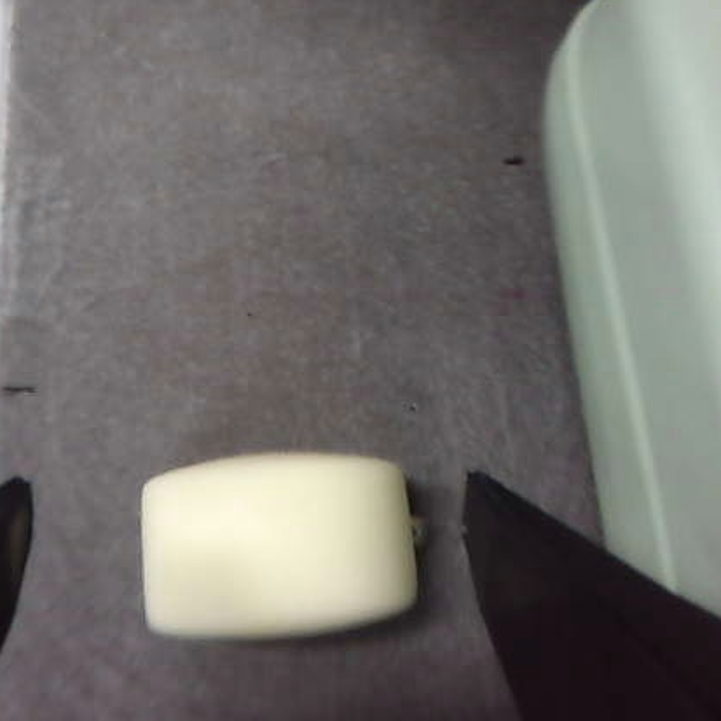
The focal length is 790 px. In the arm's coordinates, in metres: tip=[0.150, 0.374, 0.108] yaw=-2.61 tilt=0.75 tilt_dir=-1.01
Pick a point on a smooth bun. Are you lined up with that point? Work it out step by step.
Smooth bun: at (278, 545)
Spot straight below the gripper: (255, 532)
Gap right in the image ≈ 0.004 m
Gap up in the image ≈ -0.003 m
Image right, in the arm's axes = (cos(yaw), sin(yaw)) = (cos(-2.61), sin(-2.61)) = (-0.862, -0.507)
Image up, in the arm's axes = (-sin(yaw), cos(yaw)) = (0.507, -0.862)
Move = gap right × image right + gap up × image up = 0.004 × (-0.862, -0.507) + (-0.003) × (0.507, -0.862) = (-0.005, 0.001) m
New position = tip + move = (0.150, 0.374) + (-0.005, 0.001) = (0.145, 0.375) m
Length of the move = √((-0.005)² + 0.001²) = 0.005 m
Lined up (within 0.02 m)? 0.005 < 0.02, so yes
